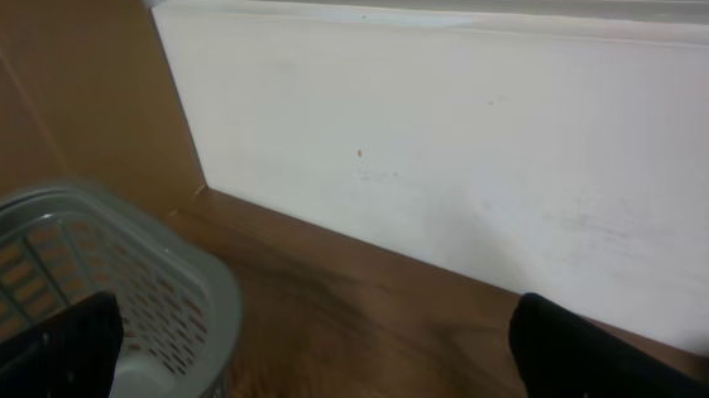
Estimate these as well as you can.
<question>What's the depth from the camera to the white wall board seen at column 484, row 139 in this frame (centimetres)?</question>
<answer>46.7 cm</answer>
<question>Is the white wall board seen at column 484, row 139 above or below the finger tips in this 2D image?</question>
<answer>above</answer>
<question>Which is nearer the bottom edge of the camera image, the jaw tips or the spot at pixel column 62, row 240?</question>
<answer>the jaw tips</answer>
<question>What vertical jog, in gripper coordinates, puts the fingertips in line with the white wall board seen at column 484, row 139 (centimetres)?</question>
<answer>10.1 cm down</answer>
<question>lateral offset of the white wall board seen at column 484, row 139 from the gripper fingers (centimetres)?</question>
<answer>19.6 cm to the right</answer>
